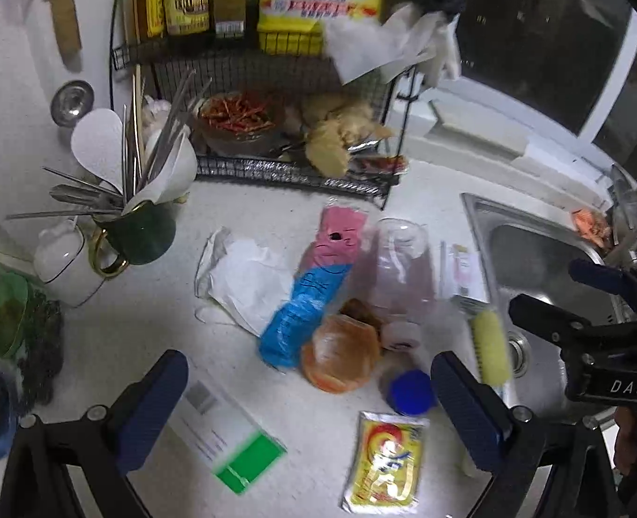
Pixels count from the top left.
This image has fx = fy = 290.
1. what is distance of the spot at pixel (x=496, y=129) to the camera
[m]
0.404 meters
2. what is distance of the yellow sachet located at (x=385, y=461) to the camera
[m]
0.203 meters
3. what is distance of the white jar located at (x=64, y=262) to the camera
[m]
0.199 meters
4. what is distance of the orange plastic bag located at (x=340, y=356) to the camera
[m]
0.214 meters
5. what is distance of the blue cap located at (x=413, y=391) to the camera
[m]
0.230 meters
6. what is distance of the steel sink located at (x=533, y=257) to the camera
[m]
0.452 meters
